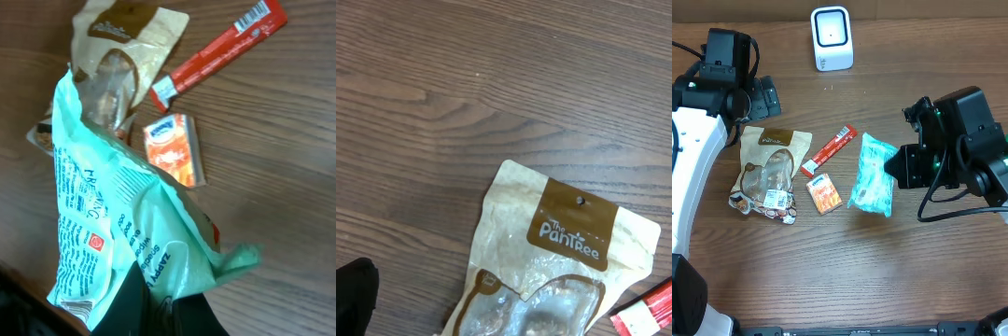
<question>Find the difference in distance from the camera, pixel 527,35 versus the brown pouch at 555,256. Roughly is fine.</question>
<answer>50 millimeters</answer>
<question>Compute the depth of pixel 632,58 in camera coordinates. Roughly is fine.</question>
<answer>282 millimeters</answer>
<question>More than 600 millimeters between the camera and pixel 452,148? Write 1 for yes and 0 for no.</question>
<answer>0</answer>
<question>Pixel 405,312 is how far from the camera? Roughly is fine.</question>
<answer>278 millimeters</answer>
